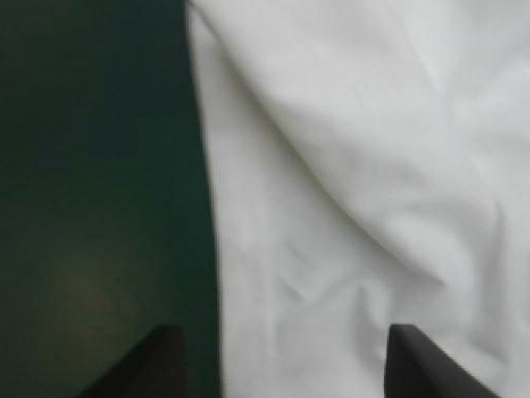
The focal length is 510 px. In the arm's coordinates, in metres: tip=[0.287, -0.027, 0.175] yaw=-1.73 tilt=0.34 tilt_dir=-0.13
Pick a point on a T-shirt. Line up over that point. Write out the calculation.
T-shirt: pixel (414, 156)
Where the gripper would land: (290, 298)
Gap right in the picture ≈ 0.048 m
Gap up in the picture ≈ 0.054 m
Picture right, in the arm's axes = (cos(yaw), sin(yaw)) = (cos(-1.73), sin(-1.73)) = (-0.159, -0.987)
Picture up, in the arm's axes = (-sin(yaw), cos(yaw)) = (0.987, -0.159)
Move = gap right × picture right + gap up × picture up = 0.048 × (-0.159, -0.987) + 0.054 × (0.987, -0.159) = (0.046, -0.056) m
Target = tip + move = (0.287, -0.027) + (0.046, -0.056) = (0.333, -0.083) m
Distance to move = √(0.046² + (-0.056)²) = 0.072 m
Lined up before moving (within 0.02 m)? 0.072 ≥ 0.02, so no
